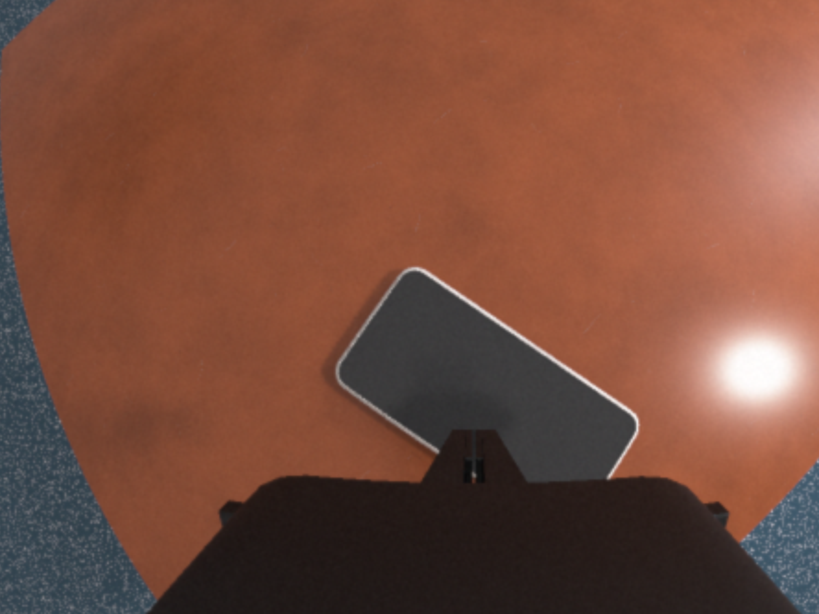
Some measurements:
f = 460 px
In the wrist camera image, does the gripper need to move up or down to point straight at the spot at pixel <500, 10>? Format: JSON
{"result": "up"}
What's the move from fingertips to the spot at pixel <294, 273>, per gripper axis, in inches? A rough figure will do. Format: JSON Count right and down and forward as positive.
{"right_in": -4, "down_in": -2, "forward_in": 4}
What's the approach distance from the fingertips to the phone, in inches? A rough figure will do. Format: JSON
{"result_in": 4}
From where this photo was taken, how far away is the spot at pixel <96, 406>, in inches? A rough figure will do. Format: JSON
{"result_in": 9}
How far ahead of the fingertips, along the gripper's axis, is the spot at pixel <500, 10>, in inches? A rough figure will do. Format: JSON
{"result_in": 7}
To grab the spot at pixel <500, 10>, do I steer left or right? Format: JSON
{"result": "right"}
